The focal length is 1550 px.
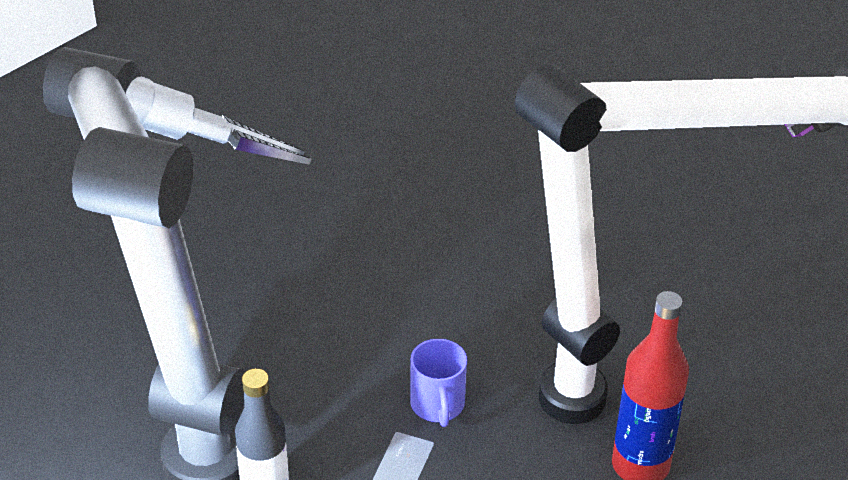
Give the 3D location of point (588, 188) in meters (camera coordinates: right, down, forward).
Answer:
(0.188, -0.059, 1.772)

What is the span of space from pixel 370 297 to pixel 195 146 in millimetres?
439

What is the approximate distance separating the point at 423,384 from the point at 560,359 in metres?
0.181

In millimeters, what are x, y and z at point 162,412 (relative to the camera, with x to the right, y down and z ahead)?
(-319, 210, 1888)

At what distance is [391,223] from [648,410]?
0.603m

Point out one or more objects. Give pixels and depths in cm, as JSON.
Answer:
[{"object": "bottle", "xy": [652, 398], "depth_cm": 187.4}]

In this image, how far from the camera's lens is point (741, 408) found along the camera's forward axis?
208.5 cm

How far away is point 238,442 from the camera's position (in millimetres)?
1861

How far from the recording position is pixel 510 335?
2177 millimetres

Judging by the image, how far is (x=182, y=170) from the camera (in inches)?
62.01

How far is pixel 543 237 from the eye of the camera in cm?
232.4

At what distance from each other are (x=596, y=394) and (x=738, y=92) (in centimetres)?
50.1

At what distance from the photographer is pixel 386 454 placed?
2020mm

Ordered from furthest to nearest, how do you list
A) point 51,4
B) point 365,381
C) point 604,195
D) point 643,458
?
point 51,4
point 604,195
point 365,381
point 643,458

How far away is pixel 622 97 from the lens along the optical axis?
168.8 cm

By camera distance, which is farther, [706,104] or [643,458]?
[643,458]

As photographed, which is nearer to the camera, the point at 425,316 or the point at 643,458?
the point at 643,458

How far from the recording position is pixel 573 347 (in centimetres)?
196.3
